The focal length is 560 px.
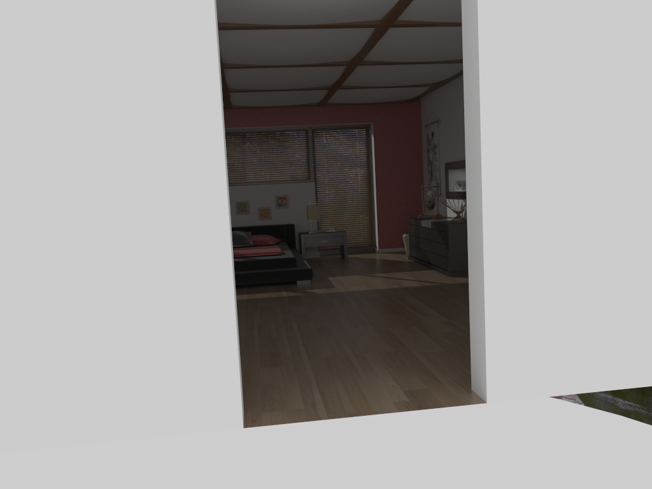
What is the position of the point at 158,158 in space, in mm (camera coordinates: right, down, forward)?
(-741, -381, 2494)

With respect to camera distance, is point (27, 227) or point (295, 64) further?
point (295, 64)

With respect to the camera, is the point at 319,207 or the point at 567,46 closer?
the point at 567,46

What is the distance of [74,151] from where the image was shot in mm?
2446

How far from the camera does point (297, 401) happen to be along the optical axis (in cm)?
296

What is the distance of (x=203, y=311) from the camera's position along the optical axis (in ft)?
8.47

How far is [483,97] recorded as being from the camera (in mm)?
2658

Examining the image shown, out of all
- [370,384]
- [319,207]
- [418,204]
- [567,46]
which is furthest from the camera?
[418,204]

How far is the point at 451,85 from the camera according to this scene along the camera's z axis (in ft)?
25.2

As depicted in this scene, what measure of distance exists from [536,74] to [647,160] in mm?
718

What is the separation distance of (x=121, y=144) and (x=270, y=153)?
666 cm

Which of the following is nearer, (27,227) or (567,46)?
(27,227)

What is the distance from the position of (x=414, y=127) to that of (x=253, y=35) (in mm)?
4980

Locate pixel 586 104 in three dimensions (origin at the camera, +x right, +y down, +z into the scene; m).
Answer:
(1.26, -0.68, 2.73)

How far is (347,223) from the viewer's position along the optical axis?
932 cm

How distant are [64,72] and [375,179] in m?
6.99

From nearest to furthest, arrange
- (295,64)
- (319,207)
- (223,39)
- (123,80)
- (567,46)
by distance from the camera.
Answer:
(123,80) < (567,46) < (223,39) < (295,64) < (319,207)

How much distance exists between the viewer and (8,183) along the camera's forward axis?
2.42 m

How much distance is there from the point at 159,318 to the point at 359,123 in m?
6.96

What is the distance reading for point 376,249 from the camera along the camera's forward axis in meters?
9.27

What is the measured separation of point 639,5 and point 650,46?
0.20 meters

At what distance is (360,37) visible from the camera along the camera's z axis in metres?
4.83

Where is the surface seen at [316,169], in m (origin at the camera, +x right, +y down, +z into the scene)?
(-0.16, -1.22, 9.17)
